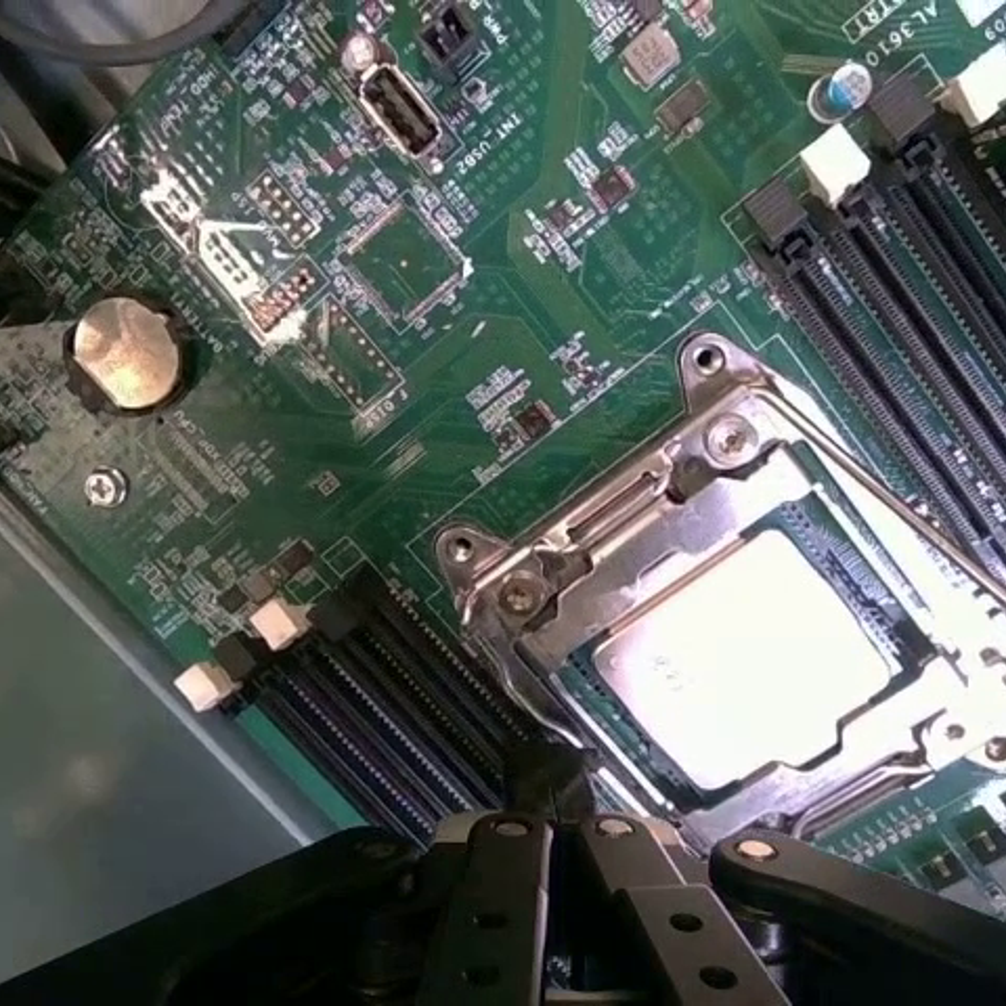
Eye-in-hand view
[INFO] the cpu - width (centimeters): 4.3
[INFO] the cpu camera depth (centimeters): 15.0
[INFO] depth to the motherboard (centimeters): 14.3
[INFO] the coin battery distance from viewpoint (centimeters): 14.8
